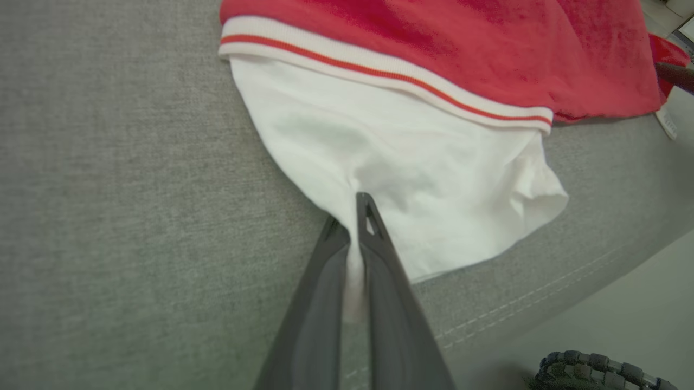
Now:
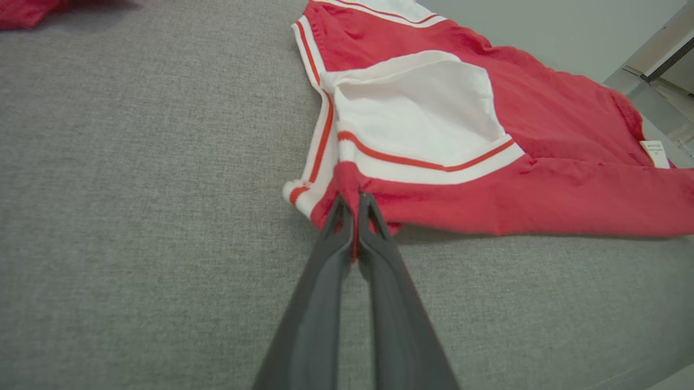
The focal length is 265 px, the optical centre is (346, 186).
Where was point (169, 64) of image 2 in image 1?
out of view
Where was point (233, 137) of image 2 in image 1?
[72, 30]
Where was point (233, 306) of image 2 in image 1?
[78, 233]
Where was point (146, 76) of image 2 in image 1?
out of view
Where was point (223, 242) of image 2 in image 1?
[58, 157]
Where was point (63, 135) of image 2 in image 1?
out of view
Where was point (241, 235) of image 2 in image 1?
[84, 146]
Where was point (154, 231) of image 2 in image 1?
out of view
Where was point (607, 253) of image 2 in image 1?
[577, 130]
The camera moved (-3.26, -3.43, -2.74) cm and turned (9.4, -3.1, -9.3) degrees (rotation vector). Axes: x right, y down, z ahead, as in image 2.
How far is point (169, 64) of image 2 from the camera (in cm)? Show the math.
In image 1: out of view, so can't triangulate
Estimated depth ~ 15.3 cm
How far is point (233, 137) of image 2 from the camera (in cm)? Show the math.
In image 1: (72, 30)
Lens distortion: too large to triangulate
Estimated depth ~ 14.0 cm
